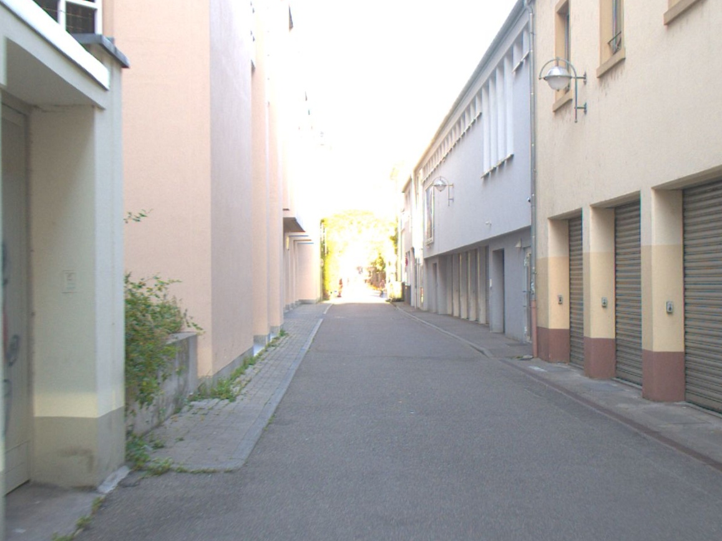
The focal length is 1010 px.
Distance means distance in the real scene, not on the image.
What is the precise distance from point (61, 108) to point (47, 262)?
107 centimetres

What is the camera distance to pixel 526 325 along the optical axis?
24.9m

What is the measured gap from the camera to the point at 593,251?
17466 millimetres

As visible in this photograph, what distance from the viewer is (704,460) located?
30.3 feet

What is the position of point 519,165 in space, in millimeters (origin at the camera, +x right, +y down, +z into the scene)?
(3810, -2402, 24336)

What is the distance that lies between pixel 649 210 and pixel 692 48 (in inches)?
97.3

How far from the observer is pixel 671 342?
1401 centimetres

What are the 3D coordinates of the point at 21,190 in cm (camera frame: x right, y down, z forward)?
(-239, -54, 705)

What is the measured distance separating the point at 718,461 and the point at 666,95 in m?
5.70

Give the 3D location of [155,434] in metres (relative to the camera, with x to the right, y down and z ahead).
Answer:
(-1.92, 1.46, 9.32)

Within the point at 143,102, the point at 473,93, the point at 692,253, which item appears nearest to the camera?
the point at 143,102

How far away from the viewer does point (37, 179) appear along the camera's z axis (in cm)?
724

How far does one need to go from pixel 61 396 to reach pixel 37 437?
1.12ft

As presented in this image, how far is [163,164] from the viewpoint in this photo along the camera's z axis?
13034mm

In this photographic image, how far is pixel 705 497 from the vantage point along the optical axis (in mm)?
7557

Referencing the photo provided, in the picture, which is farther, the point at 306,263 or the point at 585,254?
the point at 306,263

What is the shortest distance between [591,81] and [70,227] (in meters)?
12.2

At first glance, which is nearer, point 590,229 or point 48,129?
point 48,129

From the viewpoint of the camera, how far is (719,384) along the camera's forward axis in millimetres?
12688

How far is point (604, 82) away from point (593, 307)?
365 cm

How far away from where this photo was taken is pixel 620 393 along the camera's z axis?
579 inches

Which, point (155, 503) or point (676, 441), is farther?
point (676, 441)

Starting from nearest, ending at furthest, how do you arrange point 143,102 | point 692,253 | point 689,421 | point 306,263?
point 689,421, point 143,102, point 692,253, point 306,263
